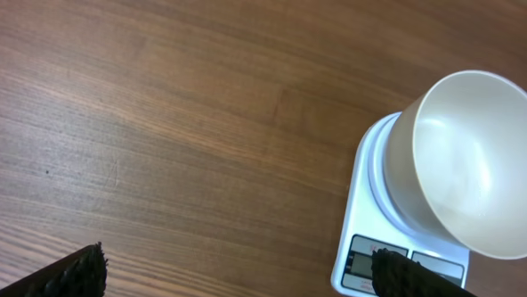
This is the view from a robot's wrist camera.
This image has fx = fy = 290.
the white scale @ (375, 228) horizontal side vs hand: Right.
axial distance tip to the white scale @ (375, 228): 0.169m.
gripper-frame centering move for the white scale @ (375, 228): Right 0.135m; down 0.123m.
